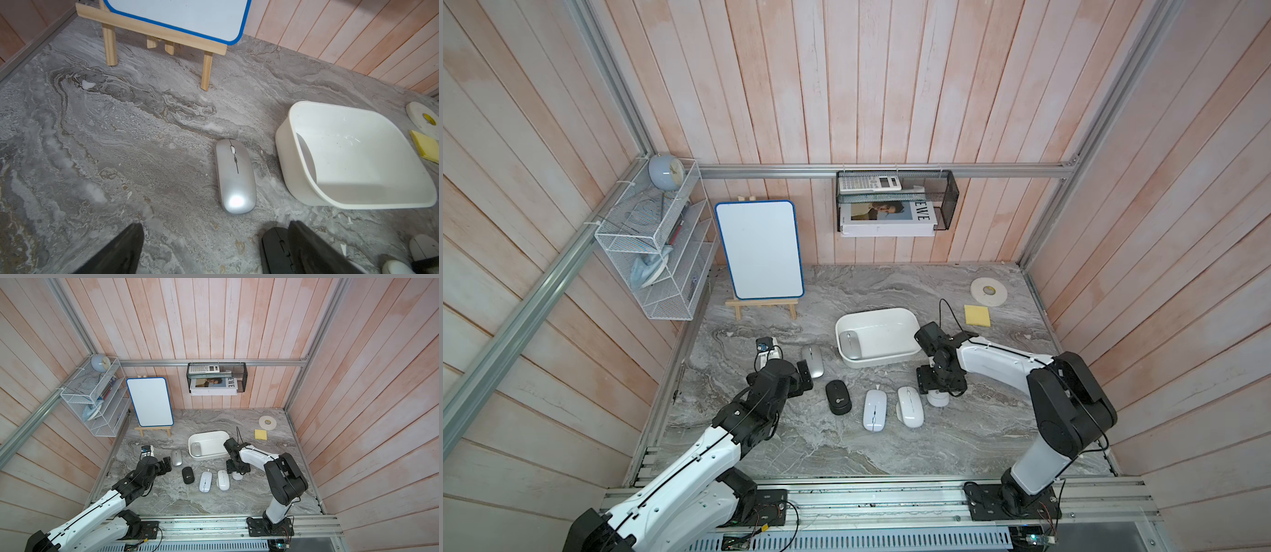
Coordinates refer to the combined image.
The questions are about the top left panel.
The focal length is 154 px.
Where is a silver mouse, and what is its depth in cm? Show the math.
Pixel: (235, 175)
Edges: (217, 178), (254, 174)
Span in pixels = sqrt((254 - 217)^2 + (178 - 174)^2) = 37 px
Actual span ≈ 5.5 cm
Distance from the camera = focal length * actual span / span in pixels = 154 * 5.5 / 37 = 22.9 cm
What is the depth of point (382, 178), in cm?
28.9
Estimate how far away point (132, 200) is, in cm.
20.0
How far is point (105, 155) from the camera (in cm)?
21.8
